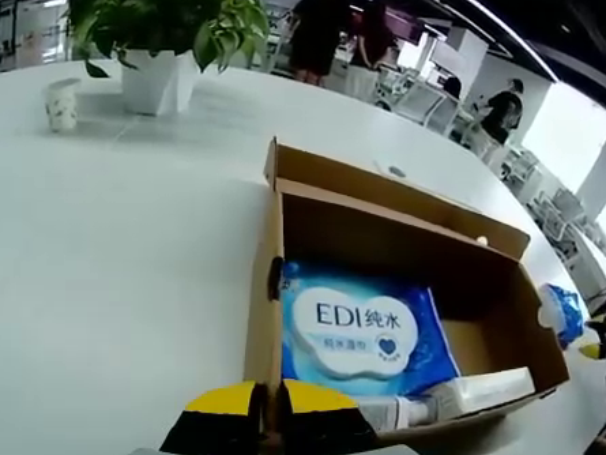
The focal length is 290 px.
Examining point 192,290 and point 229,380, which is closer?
point 229,380

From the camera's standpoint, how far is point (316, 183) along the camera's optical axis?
1.146 ft

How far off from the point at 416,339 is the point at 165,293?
210 millimetres

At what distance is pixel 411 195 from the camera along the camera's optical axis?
36.8 cm

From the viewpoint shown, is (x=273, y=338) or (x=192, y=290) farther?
(x=192, y=290)

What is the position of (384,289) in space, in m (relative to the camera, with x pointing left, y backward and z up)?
(-0.074, -0.246, -0.054)

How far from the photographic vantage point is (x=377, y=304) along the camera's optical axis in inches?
9.03

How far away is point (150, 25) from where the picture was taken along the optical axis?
300mm

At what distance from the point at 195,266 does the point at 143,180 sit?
0.148 metres

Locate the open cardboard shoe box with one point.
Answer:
(371, 237)

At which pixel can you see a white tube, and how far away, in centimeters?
(463, 398), 14.6 centimeters

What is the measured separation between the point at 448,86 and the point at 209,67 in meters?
3.362

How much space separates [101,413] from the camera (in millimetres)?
122

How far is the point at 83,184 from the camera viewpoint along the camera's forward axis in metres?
0.269

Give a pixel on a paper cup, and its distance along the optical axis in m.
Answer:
(63,101), 0.307 m

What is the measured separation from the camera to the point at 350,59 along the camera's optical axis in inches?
99.36

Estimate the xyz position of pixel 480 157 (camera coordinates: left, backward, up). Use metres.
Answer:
(-2.317, -3.147, 0.949)

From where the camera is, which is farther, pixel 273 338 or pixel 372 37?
pixel 372 37

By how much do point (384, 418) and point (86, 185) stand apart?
1.225 feet

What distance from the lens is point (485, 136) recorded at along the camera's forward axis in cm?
302.3

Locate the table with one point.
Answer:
[29,285]

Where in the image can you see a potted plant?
(173,12)
